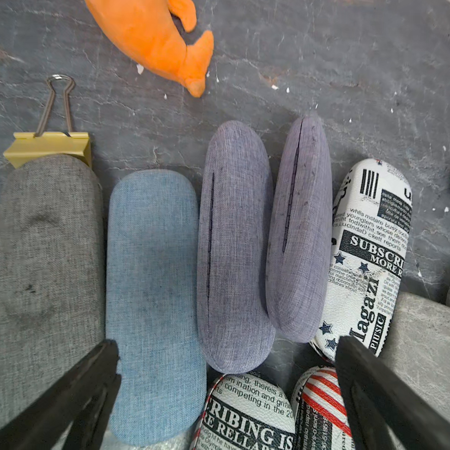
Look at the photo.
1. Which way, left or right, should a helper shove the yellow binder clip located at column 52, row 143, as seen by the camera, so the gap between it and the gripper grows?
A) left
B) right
A
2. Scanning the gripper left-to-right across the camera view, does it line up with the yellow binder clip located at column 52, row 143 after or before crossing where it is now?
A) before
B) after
A
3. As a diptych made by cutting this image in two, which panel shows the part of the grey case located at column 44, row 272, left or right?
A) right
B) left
B
